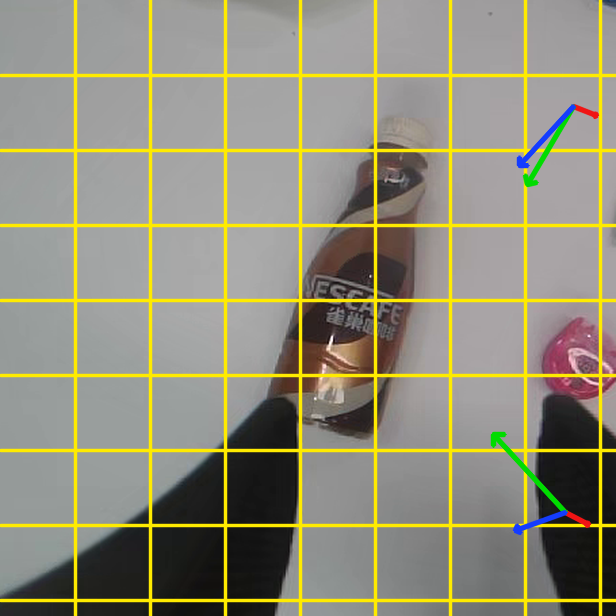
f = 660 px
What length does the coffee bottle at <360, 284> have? 159 mm
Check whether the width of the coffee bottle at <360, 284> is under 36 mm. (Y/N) N
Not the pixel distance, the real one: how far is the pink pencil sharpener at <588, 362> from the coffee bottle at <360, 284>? 127 mm
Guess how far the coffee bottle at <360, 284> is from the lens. 313 mm
